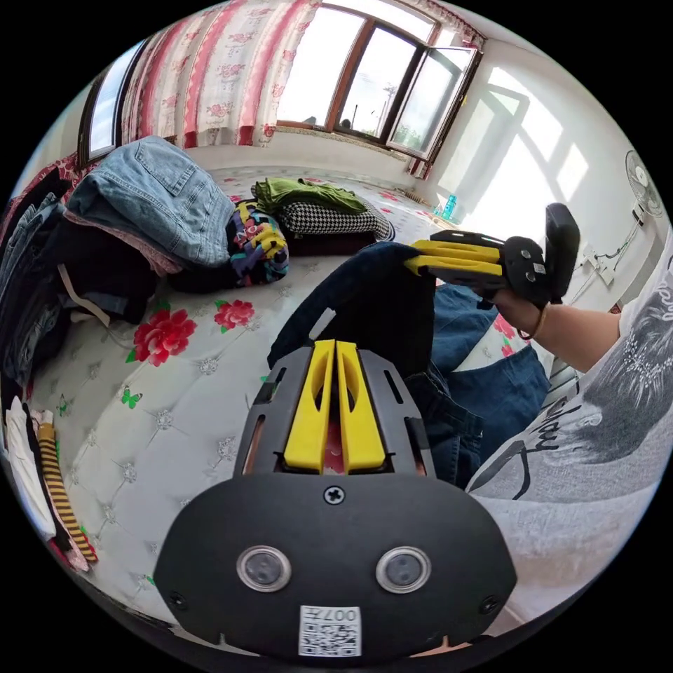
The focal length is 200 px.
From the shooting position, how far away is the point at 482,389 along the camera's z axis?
0.375m

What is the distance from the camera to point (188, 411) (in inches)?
8.98

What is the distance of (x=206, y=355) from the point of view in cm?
28.4

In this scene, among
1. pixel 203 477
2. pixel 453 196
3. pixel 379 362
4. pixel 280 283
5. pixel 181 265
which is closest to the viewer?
pixel 379 362

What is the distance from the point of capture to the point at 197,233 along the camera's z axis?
10.69 inches

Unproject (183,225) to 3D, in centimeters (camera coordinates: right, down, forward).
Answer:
(-25.4, -19.1, 22.9)

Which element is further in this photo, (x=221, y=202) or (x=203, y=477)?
(x=221, y=202)

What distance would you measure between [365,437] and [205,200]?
45.6 centimetres

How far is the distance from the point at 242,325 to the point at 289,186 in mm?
362

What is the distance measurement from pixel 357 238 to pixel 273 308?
32.9 cm

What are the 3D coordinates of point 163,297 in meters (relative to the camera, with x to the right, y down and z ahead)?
(-0.375, -0.096, 0.318)

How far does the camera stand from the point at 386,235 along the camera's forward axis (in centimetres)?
56.3

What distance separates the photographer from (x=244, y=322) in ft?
1.112

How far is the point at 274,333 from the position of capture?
343 mm

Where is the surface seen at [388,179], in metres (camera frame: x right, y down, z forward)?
(0.463, -1.514, 1.442)

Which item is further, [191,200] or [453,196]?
[453,196]

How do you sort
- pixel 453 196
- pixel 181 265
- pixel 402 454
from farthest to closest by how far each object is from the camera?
pixel 453 196
pixel 181 265
pixel 402 454

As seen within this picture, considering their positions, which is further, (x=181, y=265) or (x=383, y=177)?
(x=383, y=177)

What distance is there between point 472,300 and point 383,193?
1.257 meters

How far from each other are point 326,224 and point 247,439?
1.557 ft

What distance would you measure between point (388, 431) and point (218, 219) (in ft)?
1.557

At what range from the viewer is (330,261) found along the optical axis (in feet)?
1.679

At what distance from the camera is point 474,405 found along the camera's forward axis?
0.346m
